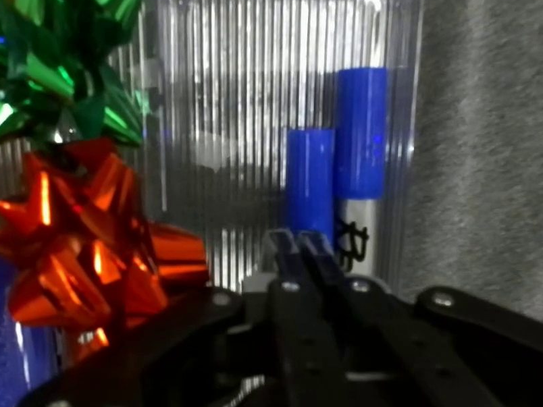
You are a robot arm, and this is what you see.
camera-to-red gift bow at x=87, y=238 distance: 115 mm.
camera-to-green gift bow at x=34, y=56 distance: 108 mm.
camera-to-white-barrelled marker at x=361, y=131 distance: 172 mm.
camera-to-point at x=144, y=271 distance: 119 mm.
